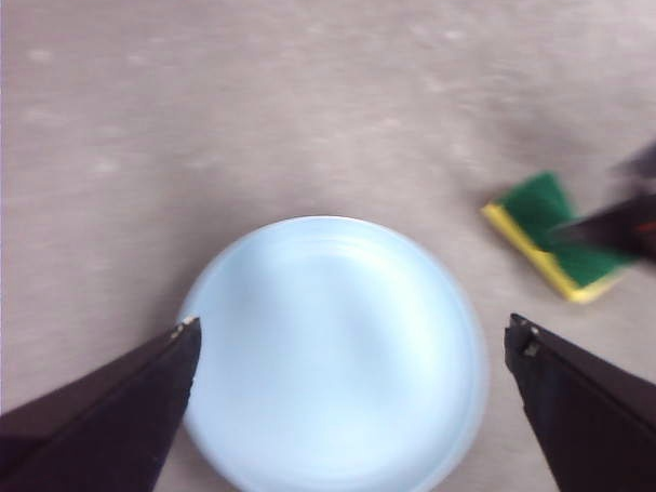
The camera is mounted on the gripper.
Ignoring the half of the frame that the sponge @ (526, 213) is missing from, which half remains to look at, left or right? Return JSON.
Answer: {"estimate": "right"}
When listing objects in order starting from the image's right edge, does the sponge @ (526, 213) come after or before the gripper? Return JSON.
Answer: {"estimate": "before"}
